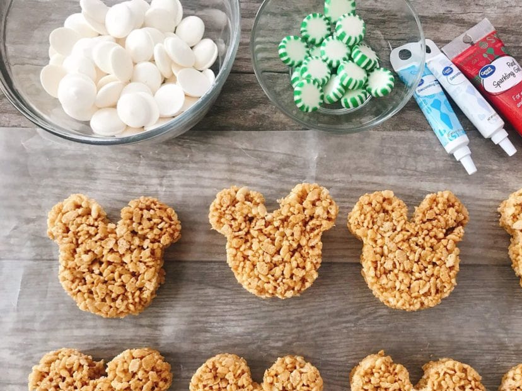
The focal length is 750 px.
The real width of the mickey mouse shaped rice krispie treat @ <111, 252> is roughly 8 cm.
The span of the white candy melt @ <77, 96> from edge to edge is 3 cm.
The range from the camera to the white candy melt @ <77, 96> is 50 cm.
